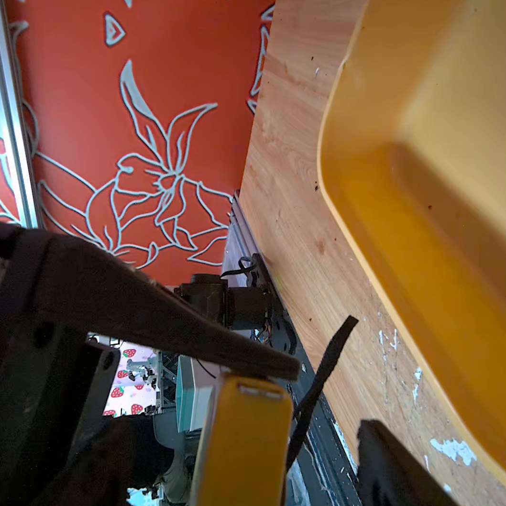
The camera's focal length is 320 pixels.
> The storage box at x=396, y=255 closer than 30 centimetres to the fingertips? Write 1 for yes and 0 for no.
1
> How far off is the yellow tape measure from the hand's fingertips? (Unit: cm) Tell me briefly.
1.0 centimetres in a straight line.
